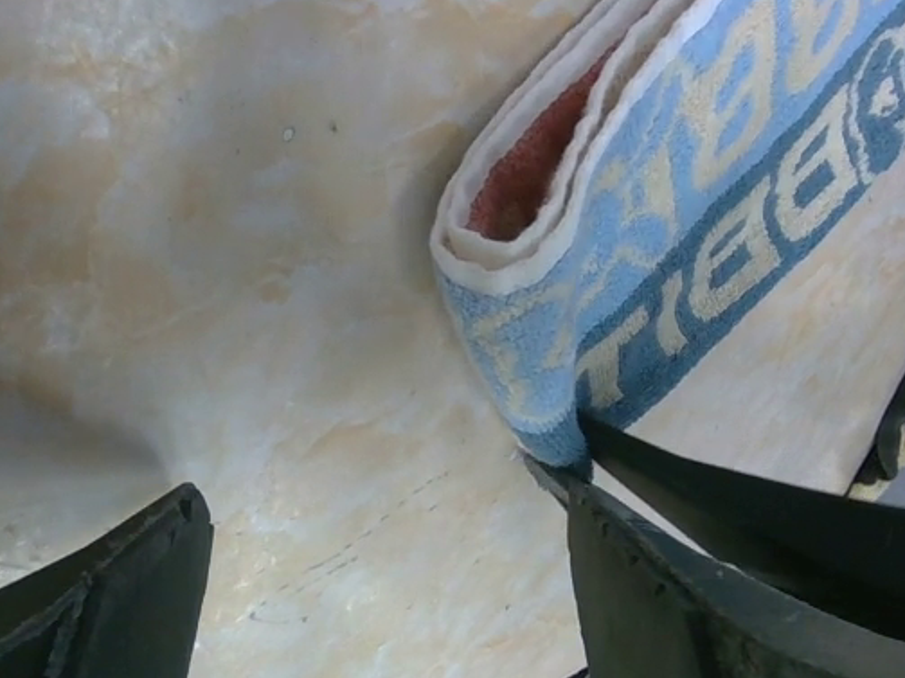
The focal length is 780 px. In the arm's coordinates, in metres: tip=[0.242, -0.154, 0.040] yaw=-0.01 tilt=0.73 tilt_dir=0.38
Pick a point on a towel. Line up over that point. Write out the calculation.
Towel: at (736, 90)
Spot straight below the gripper: (292, 426)
Offset right in the image ≈ 0.120 m
Offset up in the image ≈ 0.056 m
Image right, in the arm's axes = (cos(yaw), sin(yaw)) = (cos(-0.01), sin(-0.01)) = (1.000, -0.010)
Image up, in the arm's axes = (-sin(yaw), cos(yaw)) = (0.010, 1.000)
Move = offset right × image right + offset up × image up = 0.120 × (1.000, -0.010) + 0.056 × (0.010, 1.000) = (0.121, 0.055) m
Goal = tip + move = (0.242, -0.154) + (0.121, 0.055) = (0.363, -0.099) m
Distance to move = √(0.121² + 0.055²) = 0.133 m
Lined up before the move (within 0.02 m)? 0.133 ≥ 0.02, so no
